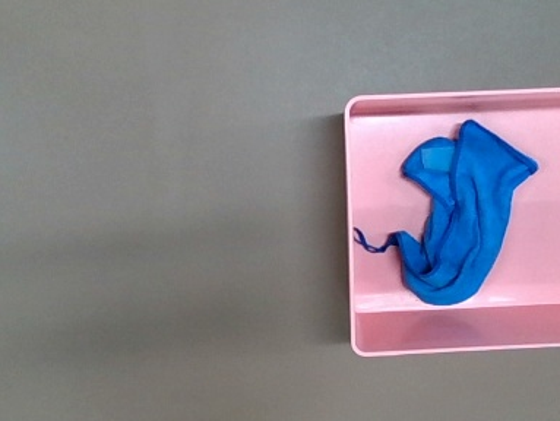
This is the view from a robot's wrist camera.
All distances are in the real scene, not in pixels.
(1) I'm wondering how far pixel (401, 21) is from pixel (253, 104).
Solution: Around 17.2 cm
(2) Point to a blue rag.
Solution: (462, 224)
